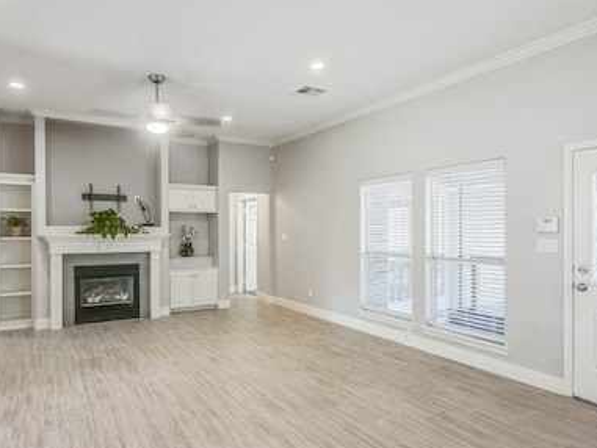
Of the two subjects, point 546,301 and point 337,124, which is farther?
point 337,124

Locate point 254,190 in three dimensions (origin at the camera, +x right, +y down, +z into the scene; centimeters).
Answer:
(-87, -64, 768)

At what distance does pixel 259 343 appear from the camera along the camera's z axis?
5.13 m

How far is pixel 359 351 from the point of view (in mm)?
4888

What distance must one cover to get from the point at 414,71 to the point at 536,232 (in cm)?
205

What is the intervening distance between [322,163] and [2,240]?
5046 millimetres

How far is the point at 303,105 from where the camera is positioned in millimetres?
5627

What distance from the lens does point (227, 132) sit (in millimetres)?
7071

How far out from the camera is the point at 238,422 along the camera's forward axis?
3024 mm

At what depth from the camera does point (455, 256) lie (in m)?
4.73

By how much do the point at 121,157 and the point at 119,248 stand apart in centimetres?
158

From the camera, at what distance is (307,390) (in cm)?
366

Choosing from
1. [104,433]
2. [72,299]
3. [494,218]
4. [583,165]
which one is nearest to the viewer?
[104,433]

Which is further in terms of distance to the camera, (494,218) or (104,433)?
(494,218)

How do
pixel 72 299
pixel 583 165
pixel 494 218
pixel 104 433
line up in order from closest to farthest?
pixel 104 433 → pixel 583 165 → pixel 494 218 → pixel 72 299

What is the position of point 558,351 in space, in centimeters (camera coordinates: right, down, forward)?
(229, 114, 378)

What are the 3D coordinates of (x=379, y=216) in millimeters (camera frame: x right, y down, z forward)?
(1097, -98, 5695)

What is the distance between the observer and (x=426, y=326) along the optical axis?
498 centimetres

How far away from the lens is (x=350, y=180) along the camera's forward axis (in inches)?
240

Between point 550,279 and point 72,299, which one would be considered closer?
point 550,279

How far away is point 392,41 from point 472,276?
8.50 feet

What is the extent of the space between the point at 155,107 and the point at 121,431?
3.61m

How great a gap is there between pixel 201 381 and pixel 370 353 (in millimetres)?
2045
